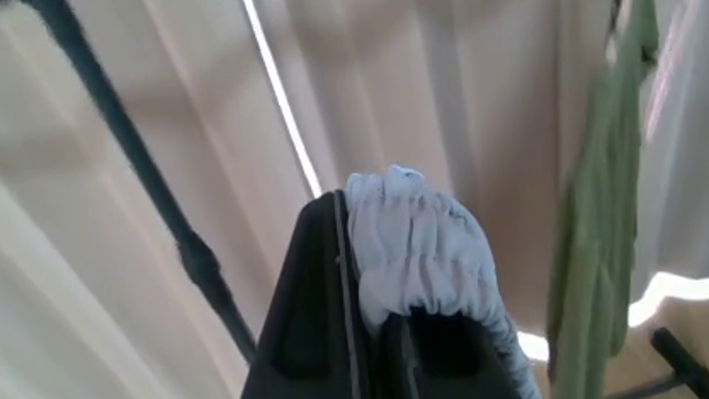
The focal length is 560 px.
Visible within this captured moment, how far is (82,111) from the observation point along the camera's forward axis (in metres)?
0.677

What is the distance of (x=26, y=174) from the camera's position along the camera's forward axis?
698 millimetres

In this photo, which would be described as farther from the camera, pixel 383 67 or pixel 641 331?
pixel 641 331

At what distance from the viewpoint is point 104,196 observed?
762 millimetres

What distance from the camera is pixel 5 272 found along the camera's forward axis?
76.8cm

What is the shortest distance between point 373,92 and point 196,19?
247mm

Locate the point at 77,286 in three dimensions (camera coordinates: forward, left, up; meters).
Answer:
(0.820, 0.432, -0.135)

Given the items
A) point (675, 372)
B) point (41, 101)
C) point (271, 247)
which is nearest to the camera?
point (41, 101)

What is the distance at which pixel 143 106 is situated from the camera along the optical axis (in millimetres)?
684

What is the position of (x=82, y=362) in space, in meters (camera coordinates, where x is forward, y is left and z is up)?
(0.920, 0.481, -0.289)

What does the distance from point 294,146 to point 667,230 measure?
0.756m

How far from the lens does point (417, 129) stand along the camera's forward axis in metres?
0.814

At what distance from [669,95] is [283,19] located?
60.4 cm

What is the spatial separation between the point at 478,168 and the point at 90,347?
2.356ft

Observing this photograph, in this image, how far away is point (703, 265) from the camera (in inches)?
46.14

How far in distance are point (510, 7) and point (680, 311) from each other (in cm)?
86.1

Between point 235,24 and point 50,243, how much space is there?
41.8 cm

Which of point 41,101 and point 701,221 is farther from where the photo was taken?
point 701,221

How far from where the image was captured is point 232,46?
0.666 meters

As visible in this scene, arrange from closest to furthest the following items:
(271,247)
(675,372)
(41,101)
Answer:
(41,101), (271,247), (675,372)

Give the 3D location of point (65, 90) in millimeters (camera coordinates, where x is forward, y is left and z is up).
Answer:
(649, 350, 132)

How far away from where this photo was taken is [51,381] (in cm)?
93.1

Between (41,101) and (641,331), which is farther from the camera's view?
(641,331)
